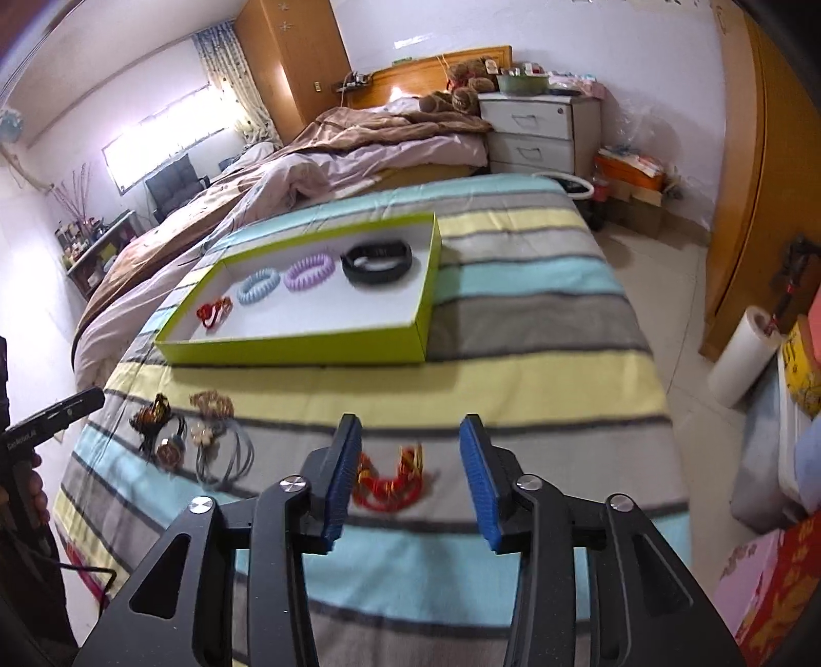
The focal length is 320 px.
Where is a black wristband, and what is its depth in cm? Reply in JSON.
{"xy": [397, 251], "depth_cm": 28.1}
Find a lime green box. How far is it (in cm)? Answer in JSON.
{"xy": [297, 320], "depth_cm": 25.6}
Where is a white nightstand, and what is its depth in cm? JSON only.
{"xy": [540, 133], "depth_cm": 89.8}
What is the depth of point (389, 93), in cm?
166.1
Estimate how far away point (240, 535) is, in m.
0.063
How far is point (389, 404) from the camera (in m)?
0.184
